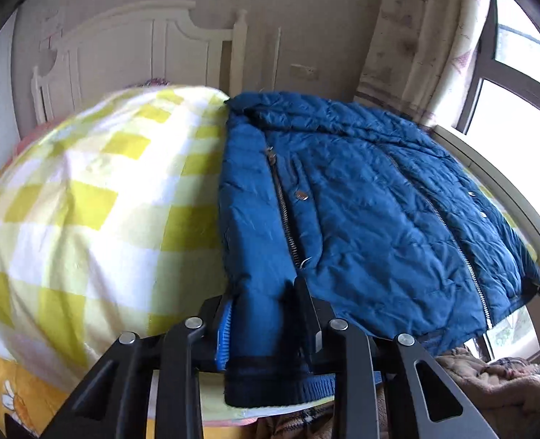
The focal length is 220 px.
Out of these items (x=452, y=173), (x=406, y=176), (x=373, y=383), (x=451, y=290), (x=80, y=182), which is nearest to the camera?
(x=373, y=383)

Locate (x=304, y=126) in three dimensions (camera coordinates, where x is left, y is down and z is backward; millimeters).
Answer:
(-57, -153, -344)

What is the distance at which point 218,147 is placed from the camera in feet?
1.038

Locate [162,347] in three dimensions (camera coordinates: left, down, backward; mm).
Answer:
(36, 42, -60)

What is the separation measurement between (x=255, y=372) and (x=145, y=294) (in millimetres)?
107

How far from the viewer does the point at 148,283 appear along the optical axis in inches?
5.81

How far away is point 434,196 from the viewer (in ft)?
0.857

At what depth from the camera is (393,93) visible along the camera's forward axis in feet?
2.812

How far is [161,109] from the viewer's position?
34.2cm

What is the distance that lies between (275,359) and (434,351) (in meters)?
0.121

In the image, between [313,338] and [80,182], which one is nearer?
[313,338]

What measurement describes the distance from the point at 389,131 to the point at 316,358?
1.507 ft

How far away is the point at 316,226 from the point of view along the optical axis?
195 millimetres

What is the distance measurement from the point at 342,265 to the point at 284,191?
0.330 ft

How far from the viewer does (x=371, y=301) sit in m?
0.136

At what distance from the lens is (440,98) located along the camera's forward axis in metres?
0.540

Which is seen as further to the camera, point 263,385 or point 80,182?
point 80,182

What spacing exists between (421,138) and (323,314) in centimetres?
51.2

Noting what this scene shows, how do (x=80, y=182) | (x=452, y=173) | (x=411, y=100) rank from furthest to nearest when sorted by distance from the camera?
(x=411, y=100) → (x=452, y=173) → (x=80, y=182)

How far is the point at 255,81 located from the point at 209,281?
1.251m

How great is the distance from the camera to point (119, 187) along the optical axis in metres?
0.190

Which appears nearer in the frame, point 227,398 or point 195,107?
point 227,398

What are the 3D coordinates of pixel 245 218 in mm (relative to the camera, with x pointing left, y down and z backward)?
(17, 0, -156)
